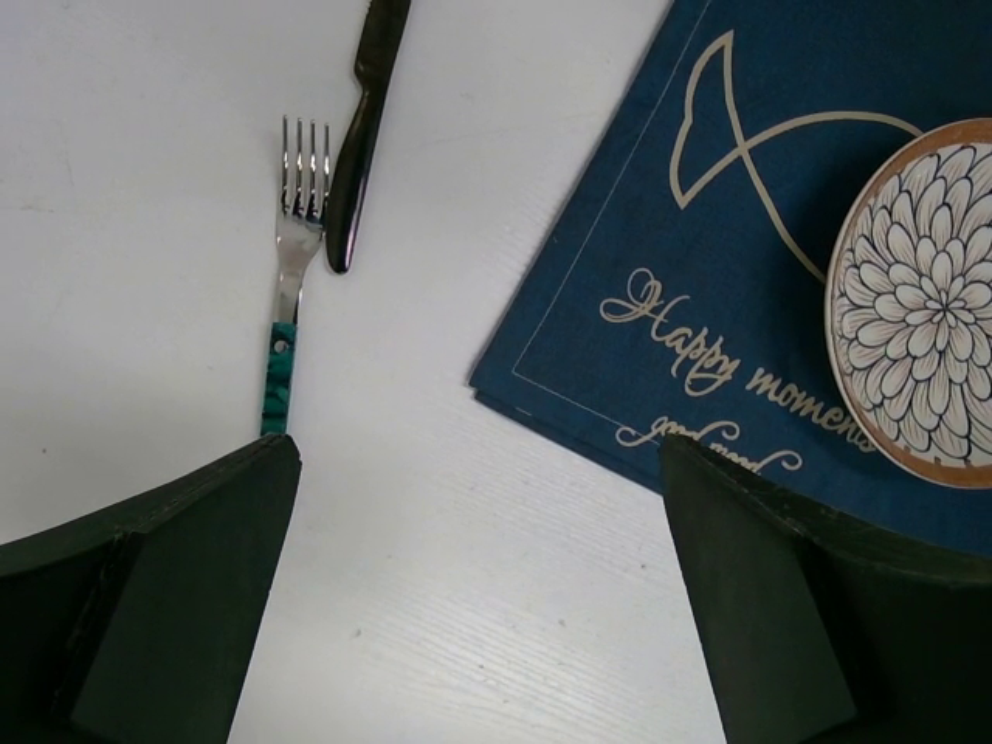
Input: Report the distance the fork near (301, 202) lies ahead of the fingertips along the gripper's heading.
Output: The fork near (301, 202): 18.3 cm.
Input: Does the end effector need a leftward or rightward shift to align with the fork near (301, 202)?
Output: Going by the photo, left.
